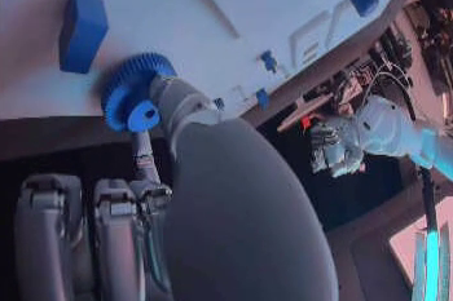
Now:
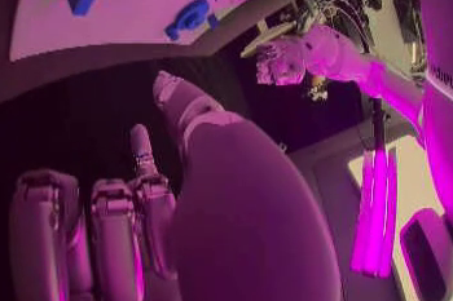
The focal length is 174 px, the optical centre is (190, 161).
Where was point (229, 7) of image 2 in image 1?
[282, 81]
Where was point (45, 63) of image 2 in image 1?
[50, 132]
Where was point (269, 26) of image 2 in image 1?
[306, 100]
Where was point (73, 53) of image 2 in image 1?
[88, 124]
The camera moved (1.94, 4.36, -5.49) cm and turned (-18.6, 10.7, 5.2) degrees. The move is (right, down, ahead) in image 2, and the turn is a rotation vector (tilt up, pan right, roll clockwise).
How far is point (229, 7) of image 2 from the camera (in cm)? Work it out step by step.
Same point in image 1: (282, 81)
Lens distortion: too large to triangulate
Depth by eye ≈ 31.2 cm
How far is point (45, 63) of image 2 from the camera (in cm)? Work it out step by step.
Same point in image 1: (50, 132)
Lens distortion: too large to triangulate
Depth by eye ≈ 13.3 cm
